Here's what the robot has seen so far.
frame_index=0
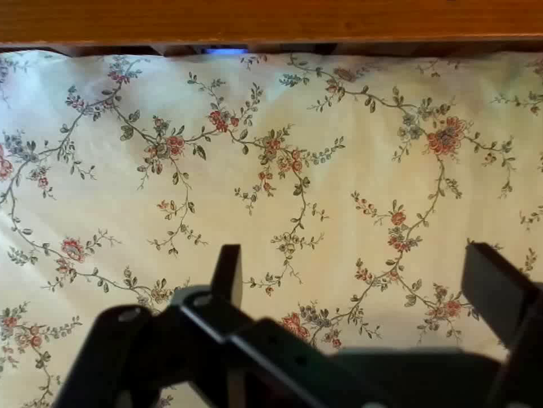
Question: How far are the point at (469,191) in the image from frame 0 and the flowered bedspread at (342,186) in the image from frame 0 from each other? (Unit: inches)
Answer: roughly 5 inches

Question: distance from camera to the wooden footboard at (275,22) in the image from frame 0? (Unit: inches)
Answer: roughly 14 inches

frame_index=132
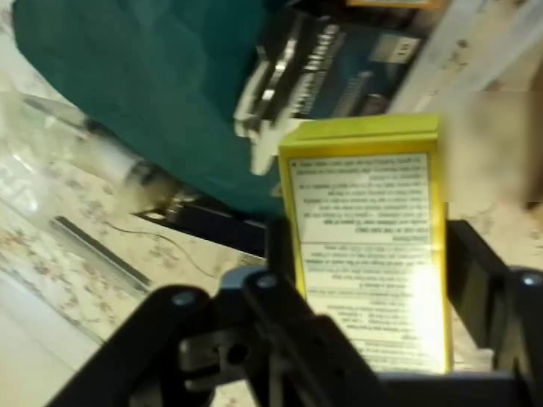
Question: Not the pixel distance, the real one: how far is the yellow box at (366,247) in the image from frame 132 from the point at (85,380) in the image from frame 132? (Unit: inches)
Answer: roughly 4 inches

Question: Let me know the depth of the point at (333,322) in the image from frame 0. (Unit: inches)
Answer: roughly 18 inches

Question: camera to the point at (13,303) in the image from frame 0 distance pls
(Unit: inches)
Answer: roughly 18 inches

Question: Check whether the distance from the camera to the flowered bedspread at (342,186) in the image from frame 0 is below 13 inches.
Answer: no

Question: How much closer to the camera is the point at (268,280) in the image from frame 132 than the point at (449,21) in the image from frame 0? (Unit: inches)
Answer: 9 inches

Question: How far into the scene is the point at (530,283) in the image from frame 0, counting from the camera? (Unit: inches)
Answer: roughly 5 inches

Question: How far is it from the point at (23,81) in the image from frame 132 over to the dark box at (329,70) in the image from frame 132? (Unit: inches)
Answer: roughly 24 inches

